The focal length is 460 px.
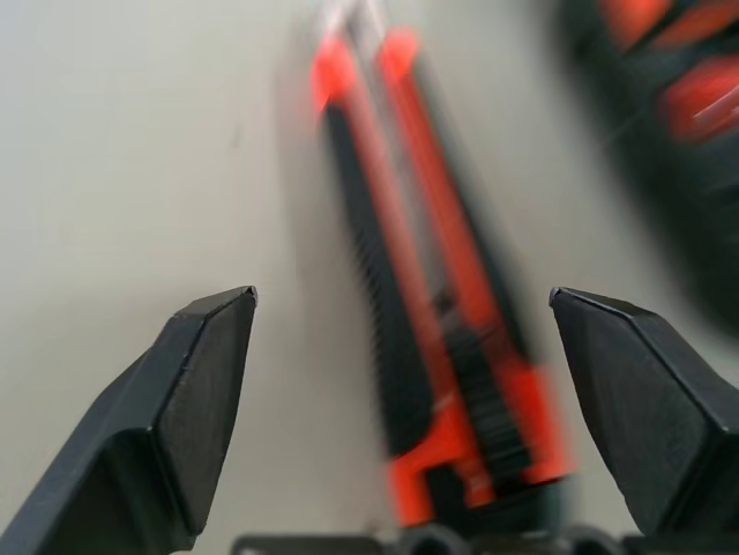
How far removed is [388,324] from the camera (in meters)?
0.107

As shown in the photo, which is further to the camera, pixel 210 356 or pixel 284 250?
pixel 284 250

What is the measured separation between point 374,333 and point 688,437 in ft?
0.212

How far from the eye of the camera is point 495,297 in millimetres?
105

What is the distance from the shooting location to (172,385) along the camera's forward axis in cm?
6.3

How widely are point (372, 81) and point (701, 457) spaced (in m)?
0.106

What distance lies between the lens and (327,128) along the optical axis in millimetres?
122

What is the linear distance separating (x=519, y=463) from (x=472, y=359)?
23 mm

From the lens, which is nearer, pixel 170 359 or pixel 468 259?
pixel 170 359

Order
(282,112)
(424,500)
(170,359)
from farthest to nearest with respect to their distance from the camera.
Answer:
(282,112), (424,500), (170,359)

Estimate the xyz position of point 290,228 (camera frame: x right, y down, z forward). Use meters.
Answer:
(-0.021, -0.013, 0.121)

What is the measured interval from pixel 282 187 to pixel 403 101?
0.039 m

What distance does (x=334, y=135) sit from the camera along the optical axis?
4.76 inches

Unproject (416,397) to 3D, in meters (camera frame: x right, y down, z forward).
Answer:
(0.010, 0.026, 0.101)

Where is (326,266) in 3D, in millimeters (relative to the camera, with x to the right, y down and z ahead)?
(-11, -3, 120)

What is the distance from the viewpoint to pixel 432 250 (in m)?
0.109

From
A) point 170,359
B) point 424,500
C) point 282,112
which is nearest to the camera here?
point 170,359

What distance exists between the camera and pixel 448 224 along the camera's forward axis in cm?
10.9

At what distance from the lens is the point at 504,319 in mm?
103

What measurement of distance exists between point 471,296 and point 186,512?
70 millimetres

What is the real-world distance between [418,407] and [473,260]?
0.036 m

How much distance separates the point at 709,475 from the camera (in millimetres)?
61
